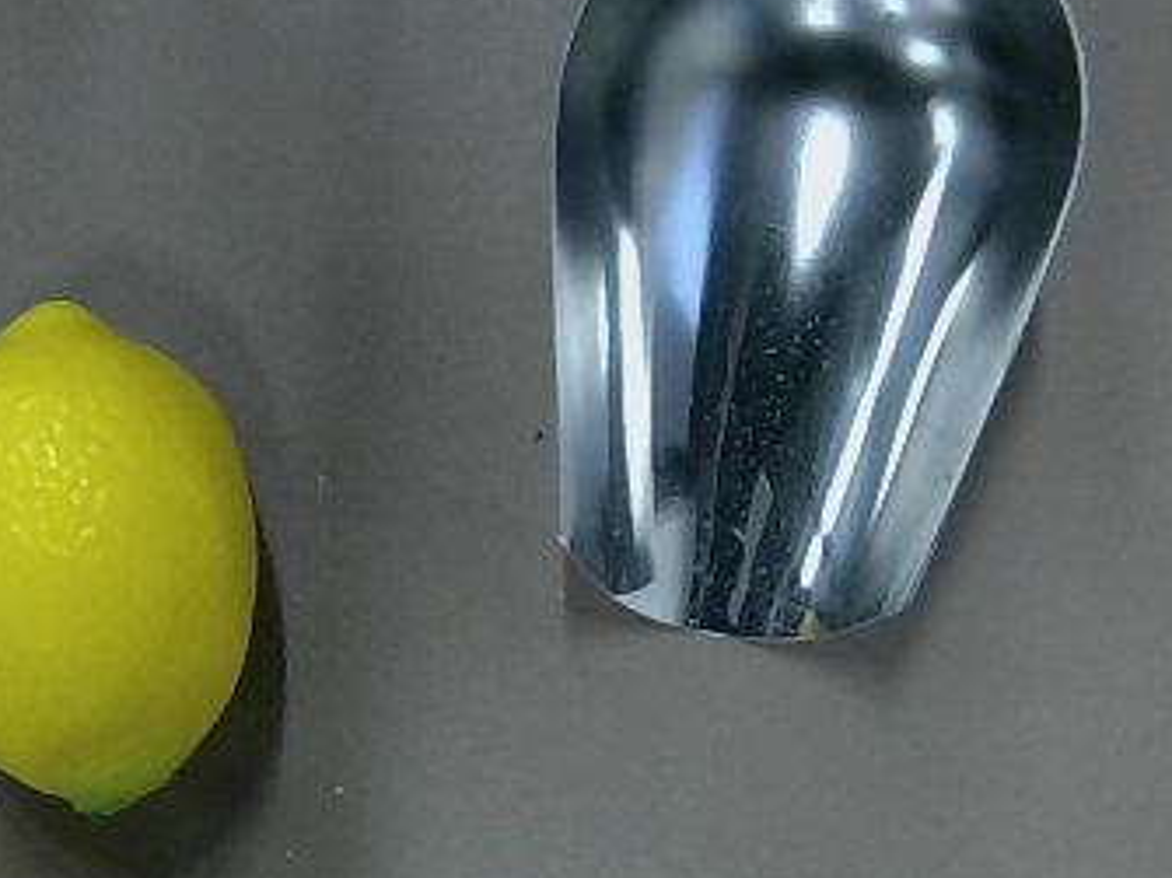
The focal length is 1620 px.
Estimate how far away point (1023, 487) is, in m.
0.333
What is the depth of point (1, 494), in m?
0.274
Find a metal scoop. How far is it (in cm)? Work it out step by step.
Pixel: (813, 285)
Edges: (558, 167), (1079, 167)
Size in the image = 1079 - 558 = 521 px
True size ≈ 9.7 cm
Distance = focal length * true size / size in the image = 1620 * 9.7 / 521 = 30.2 cm
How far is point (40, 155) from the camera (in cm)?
33.8
